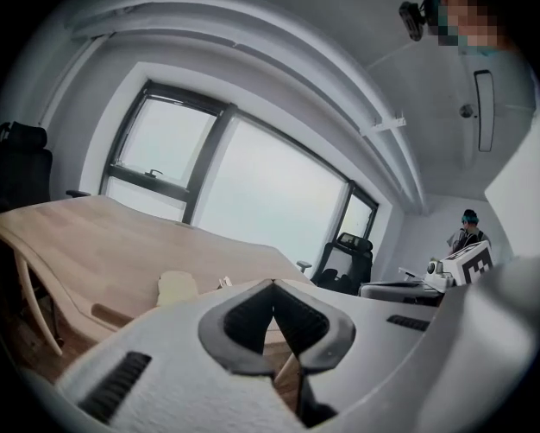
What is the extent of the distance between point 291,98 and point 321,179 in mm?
936

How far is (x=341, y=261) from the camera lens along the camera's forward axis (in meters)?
1.213

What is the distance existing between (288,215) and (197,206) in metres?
0.915

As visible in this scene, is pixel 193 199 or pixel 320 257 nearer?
pixel 193 199

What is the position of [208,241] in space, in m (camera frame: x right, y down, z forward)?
(-0.339, 0.138, 0.671)

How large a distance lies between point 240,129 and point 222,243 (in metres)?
1.037

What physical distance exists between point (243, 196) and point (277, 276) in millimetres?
845

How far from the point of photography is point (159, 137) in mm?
826

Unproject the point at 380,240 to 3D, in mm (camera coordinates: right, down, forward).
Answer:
(1791, 393, 1712)

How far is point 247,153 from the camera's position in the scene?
1.143 meters

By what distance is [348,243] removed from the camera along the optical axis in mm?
1289

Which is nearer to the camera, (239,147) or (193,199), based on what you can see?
(193,199)

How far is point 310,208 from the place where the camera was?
1503 mm

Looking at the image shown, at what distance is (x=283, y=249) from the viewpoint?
57.88 inches

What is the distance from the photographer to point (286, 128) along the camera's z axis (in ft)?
3.528

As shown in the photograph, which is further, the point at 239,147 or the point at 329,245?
the point at 329,245

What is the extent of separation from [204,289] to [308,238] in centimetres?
141.1

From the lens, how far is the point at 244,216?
1.244 meters

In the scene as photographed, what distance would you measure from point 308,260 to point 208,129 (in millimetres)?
1853

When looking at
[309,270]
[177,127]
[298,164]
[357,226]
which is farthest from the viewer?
[357,226]

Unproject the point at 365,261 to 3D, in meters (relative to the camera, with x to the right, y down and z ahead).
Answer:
(0.927, 0.439, 1.064)

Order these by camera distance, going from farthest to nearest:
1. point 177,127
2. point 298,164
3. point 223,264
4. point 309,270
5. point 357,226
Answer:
point 357,226
point 309,270
point 298,164
point 177,127
point 223,264

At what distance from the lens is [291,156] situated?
1.301 m
